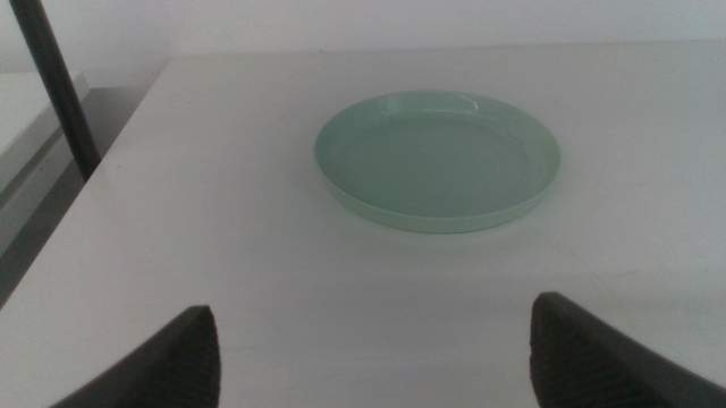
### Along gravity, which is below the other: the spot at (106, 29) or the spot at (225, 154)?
spot at (225, 154)

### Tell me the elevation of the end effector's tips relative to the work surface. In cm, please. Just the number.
12.9

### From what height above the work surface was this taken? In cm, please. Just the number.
22.6

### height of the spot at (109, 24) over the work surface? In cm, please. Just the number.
4.4

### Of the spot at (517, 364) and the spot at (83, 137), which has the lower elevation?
spot at (517, 364)

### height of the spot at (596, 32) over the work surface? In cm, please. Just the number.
1.7

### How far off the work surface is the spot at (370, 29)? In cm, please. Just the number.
2.8

